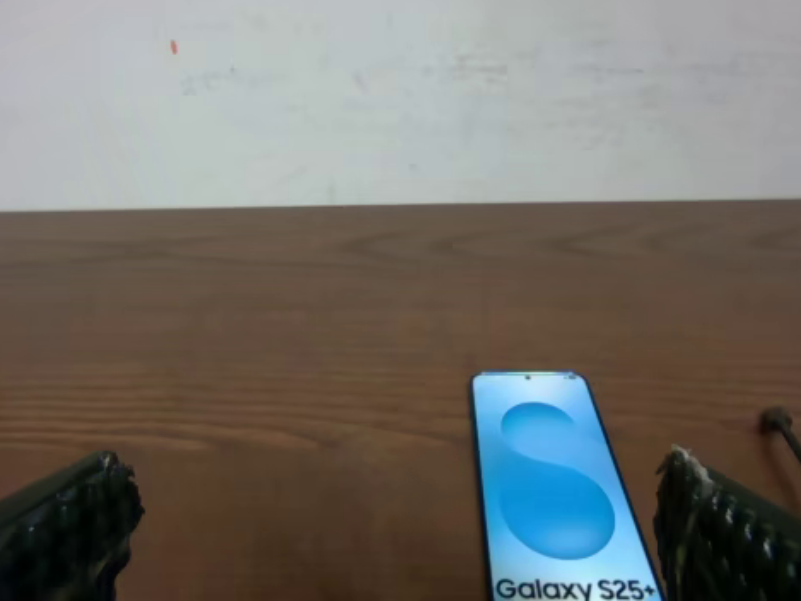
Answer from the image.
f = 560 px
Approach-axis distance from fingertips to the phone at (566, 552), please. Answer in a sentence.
Looking down the gripper's axis, the fingertips are behind the phone by 11.0 cm.
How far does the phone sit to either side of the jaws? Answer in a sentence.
The lateral offset of the phone from the gripper fingertips is 7.8 cm right.
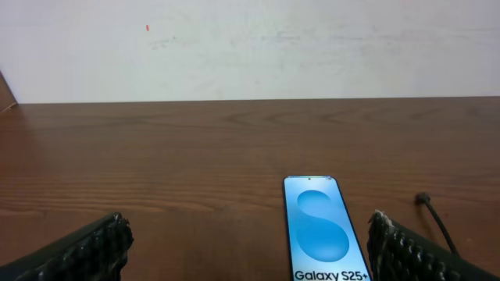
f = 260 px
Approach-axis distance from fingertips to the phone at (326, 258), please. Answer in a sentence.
Looking down the gripper's axis, the fingertips are behind the phone by 11.0 cm.
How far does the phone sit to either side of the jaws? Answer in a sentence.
The lateral offset of the phone from the gripper fingertips is 7.8 cm right.
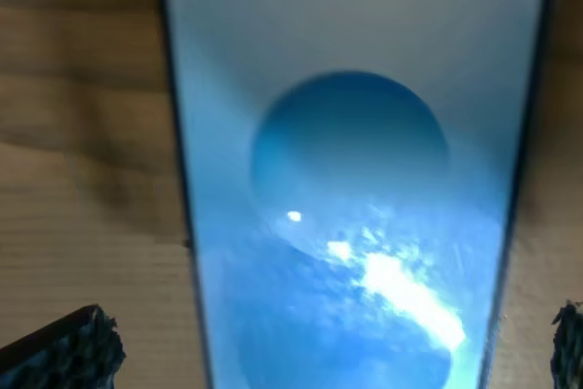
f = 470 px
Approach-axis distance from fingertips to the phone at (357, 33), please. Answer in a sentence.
Looking down the gripper's axis, the fingertips are behind the phone by 3.1 cm.
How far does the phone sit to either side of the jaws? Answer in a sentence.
The lateral offset of the phone from the gripper fingertips is 0.4 cm right.
